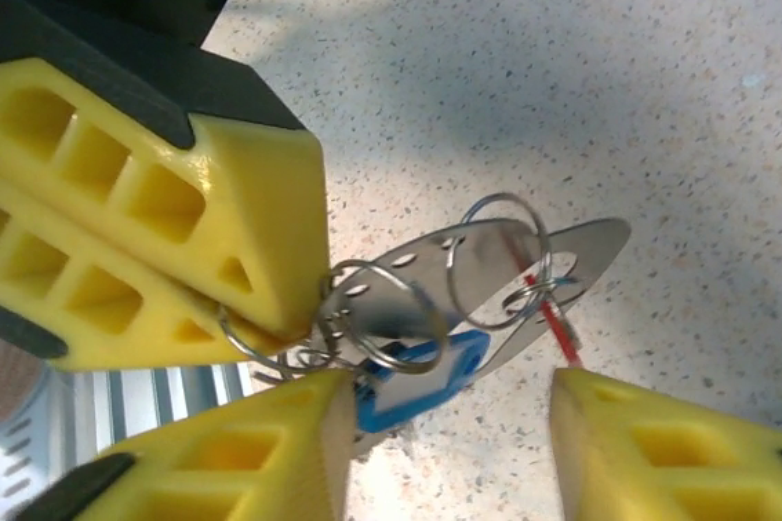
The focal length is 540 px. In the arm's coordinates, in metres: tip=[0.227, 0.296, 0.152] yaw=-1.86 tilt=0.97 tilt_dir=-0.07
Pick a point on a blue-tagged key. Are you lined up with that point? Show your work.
Blue-tagged key: pixel (393, 397)
Spot straight below the gripper: (560, 439)
Offset right in the image ~ -0.015 m
Offset up in the image ~ 0.002 m
Image right, in the arm's axes = (cos(yaw), sin(yaw)) = (cos(-1.86), sin(-1.86)) = (-0.285, -0.958)
Image up, in the arm's axes = (-sin(yaw), cos(yaw)) = (0.958, -0.285)
Move = offset right * image right + offset up * image up = -0.015 * (-0.285, -0.958) + 0.002 * (0.958, -0.285) = (0.006, 0.014) m
Target = tip + move = (0.227, 0.296) + (0.006, 0.014) = (0.233, 0.310) m
Length of the move = sqrt(0.006**2 + 0.014**2) = 0.015 m
Lined up (within 0.02 m)? 0.015 < 0.02, so yes
